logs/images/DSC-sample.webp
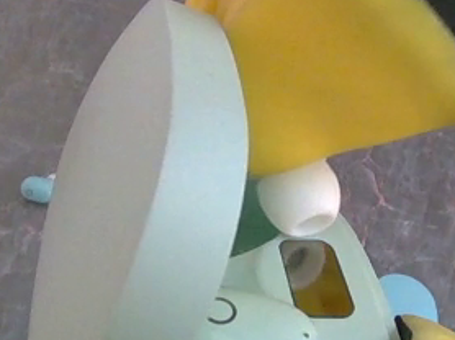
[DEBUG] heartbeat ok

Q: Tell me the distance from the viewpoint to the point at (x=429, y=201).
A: 45.0 centimeters
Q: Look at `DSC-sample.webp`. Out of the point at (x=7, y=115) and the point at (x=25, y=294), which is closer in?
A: the point at (x=25, y=294)
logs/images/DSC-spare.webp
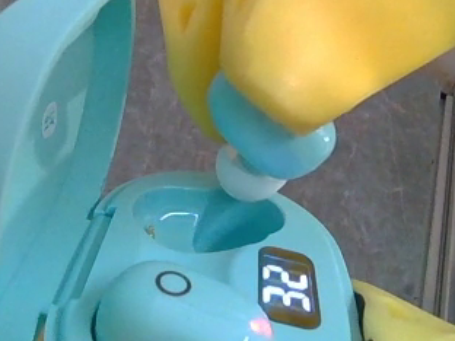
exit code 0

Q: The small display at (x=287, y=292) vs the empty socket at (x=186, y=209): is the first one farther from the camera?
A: no
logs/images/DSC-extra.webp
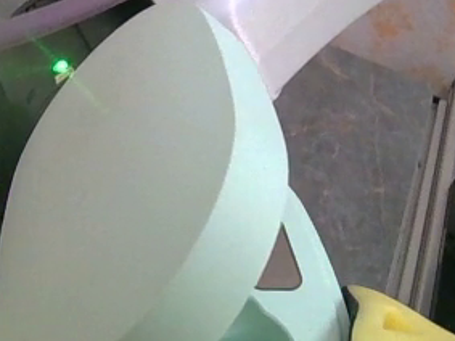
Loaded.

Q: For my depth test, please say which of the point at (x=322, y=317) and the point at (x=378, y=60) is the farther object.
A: the point at (x=378, y=60)
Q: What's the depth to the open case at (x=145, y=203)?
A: 6.4 centimeters
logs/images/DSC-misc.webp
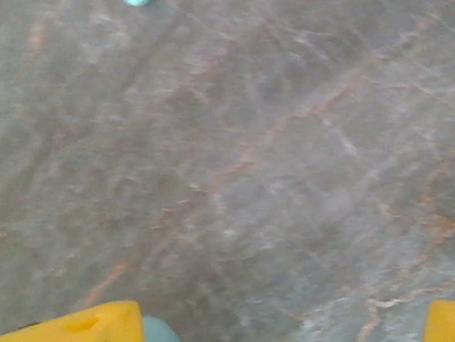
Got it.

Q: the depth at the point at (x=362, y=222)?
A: 18.8 centimeters
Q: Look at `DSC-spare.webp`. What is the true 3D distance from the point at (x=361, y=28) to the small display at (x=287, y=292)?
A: 3.7 centimeters
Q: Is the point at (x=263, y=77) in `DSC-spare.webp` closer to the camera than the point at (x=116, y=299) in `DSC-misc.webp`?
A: yes
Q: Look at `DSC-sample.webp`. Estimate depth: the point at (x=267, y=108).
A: 8.5 centimeters
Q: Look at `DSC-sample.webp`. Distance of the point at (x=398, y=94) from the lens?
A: 7.7 centimeters
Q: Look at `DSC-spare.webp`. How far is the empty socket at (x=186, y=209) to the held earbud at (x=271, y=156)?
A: 2.3 centimeters
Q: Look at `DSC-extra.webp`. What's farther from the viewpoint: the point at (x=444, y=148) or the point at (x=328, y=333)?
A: the point at (x=444, y=148)
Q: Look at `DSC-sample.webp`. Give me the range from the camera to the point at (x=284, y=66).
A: 7.9 centimeters
